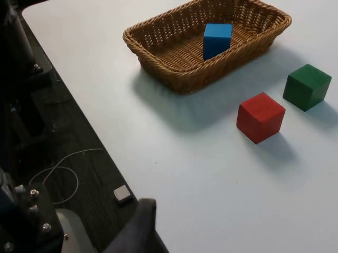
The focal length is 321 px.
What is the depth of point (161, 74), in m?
0.554
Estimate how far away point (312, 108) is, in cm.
54.4
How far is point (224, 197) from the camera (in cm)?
43.6
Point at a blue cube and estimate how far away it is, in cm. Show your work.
Location: (216, 39)
Edges: (202, 41), (230, 42)
Apparent size = √((230 − 202)² + (42 − 41)²) = 28 px
Physical size ≈ 5.0 cm
Depth = focal length × physical size ÷ apparent size = 321 × 5.0 ÷ 28 = 57.3 cm
